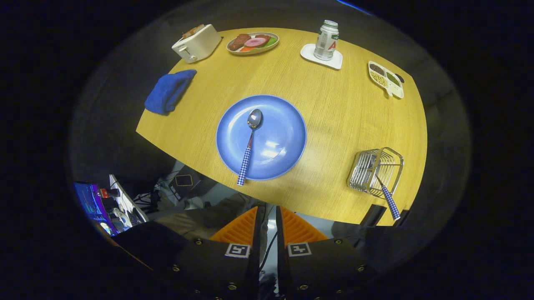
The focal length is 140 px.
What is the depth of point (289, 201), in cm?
29.2
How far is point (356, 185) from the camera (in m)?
0.25
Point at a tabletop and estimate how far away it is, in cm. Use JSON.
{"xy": [342, 112], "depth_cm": 29.5}
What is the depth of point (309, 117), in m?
0.30
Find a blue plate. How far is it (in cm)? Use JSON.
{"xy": [283, 125], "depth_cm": 30.1}
